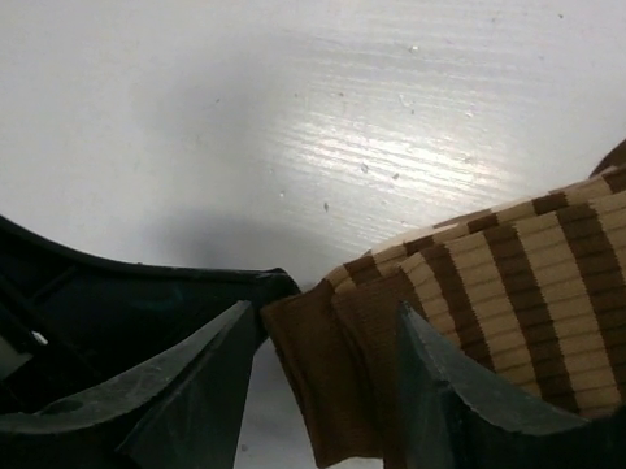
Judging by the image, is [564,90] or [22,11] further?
[22,11]

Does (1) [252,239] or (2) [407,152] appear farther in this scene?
(1) [252,239]

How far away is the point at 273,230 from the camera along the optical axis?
0.240 metres

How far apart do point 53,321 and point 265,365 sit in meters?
0.106

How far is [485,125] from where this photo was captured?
0.673 feet

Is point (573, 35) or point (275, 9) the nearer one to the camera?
point (573, 35)

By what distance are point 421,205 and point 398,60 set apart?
0.212ft

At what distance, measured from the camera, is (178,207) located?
0.263m

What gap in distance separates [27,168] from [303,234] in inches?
7.26

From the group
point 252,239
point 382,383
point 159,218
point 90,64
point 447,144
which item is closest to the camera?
point 382,383

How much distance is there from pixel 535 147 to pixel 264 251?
0.126m

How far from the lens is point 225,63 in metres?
0.259

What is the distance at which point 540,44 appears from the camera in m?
0.199

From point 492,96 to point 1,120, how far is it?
288 mm

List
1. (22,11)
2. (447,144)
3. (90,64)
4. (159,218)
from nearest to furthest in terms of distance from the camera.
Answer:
(447,144), (159,218), (90,64), (22,11)

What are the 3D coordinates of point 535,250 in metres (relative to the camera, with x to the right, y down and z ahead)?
(0.078, 0.005, 0.173)

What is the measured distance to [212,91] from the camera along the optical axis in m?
0.261

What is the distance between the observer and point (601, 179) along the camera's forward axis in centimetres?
16.6

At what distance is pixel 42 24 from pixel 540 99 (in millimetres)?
286

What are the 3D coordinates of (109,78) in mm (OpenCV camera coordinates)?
(-112, -86, 289)

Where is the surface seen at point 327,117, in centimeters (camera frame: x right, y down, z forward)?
(0.7, -5.3, 23.4)

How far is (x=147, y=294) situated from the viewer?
6.73 inches

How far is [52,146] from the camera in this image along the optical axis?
0.303 m
